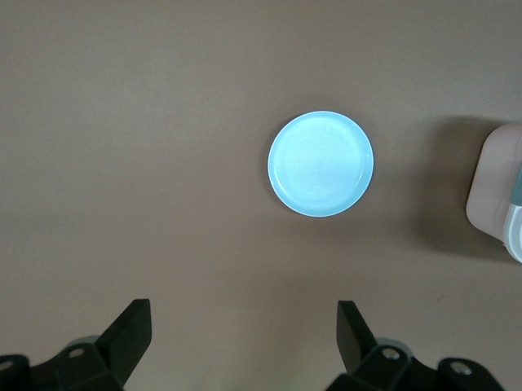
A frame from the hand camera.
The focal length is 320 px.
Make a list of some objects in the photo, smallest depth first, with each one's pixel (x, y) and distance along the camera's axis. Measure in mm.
1. white plastic container: [494, 203]; 502 mm
2. light blue plate: [320, 163]; 567 mm

